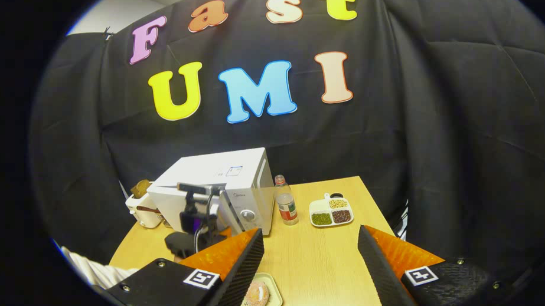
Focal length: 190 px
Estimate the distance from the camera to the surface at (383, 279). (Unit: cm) around 6.9 centimetres
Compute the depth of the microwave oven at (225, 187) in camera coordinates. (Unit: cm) around 50.8 centimetres
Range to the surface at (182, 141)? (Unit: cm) around 92.3 centimetres
